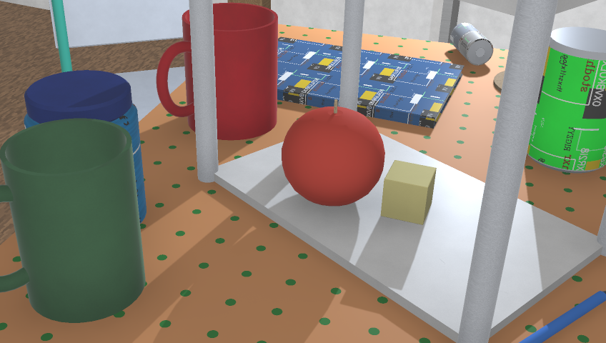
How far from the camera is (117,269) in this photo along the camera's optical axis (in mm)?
434

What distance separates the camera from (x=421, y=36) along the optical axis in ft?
10.422

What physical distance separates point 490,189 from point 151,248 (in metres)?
0.253

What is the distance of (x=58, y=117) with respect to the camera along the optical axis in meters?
0.457

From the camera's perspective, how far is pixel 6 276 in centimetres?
42.9

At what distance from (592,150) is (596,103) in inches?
1.75

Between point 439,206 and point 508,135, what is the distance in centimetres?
21.2

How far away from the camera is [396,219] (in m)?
0.535

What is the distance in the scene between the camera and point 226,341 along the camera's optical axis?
0.427 metres

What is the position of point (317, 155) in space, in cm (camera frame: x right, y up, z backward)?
(1.0, 1.1, -50.7)

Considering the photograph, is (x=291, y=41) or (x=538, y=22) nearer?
(x=538, y=22)

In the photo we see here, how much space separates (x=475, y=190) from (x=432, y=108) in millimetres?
151

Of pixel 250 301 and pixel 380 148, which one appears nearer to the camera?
pixel 250 301

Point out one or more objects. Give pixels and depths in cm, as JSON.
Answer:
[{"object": "book", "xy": [379, 81], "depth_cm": 76.4}, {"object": "cube", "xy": [408, 191], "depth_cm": 52.1}]

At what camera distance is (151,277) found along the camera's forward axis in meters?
0.479

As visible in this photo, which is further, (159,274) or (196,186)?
(196,186)

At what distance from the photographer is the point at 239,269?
489 millimetres

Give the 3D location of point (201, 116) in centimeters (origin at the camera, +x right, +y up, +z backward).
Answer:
(-8.0, 4.3, -56.2)
